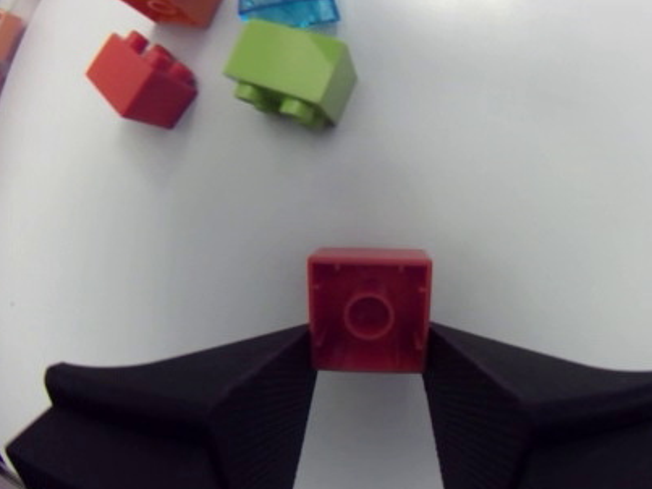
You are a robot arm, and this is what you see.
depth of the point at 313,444 About 139 millimeters
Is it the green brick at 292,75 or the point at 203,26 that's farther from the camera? The point at 203,26
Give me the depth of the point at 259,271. About 133 millimeters
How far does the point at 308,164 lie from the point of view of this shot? About 125 millimeters
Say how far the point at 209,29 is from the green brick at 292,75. About 66 millimeters
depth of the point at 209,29 About 125 millimeters
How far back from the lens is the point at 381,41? About 114 millimeters
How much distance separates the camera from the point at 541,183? About 110 millimeters
